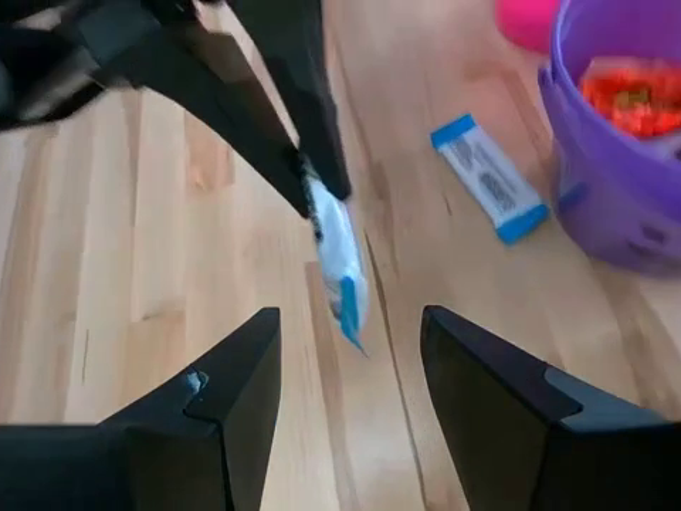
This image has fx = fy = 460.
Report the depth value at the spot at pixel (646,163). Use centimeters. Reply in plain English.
Estimated at 16.7 centimetres.
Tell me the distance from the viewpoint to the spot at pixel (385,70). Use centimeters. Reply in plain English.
Depth: 36.4 centimetres.
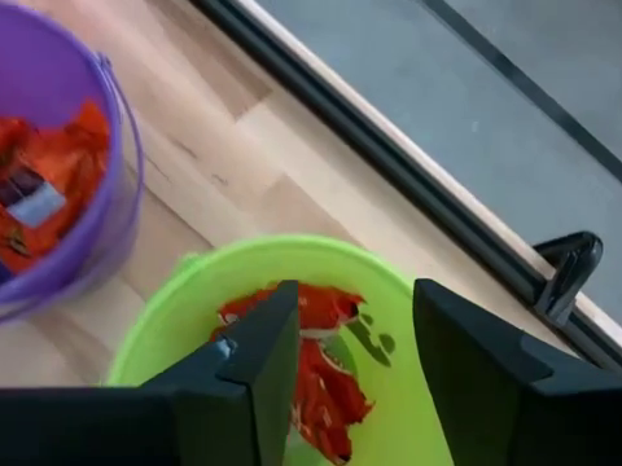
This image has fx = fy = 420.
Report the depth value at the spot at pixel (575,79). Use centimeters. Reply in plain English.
Estimated at 149.9 centimetres.
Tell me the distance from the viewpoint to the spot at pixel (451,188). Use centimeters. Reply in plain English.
Depth: 31.9 centimetres.
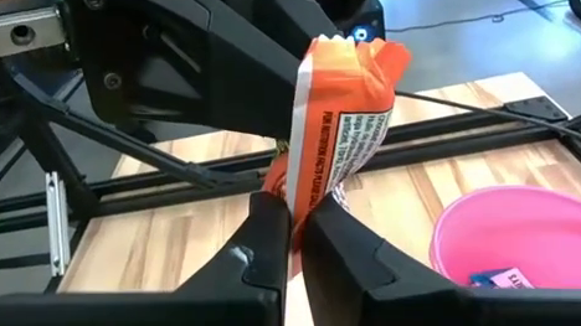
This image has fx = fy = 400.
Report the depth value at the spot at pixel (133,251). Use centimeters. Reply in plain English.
Estimated at 58.6 centimetres.
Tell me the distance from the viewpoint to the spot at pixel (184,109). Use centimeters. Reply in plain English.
Depth: 11.1 centimetres.
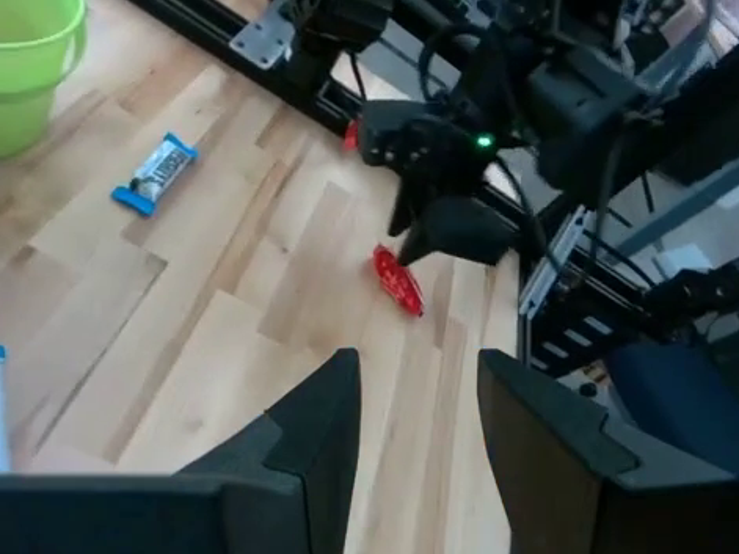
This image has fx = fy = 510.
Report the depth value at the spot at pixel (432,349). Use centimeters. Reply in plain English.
Estimated at 51.1 centimetres.
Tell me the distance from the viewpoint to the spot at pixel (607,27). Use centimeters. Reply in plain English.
Depth: 34.1 centimetres.
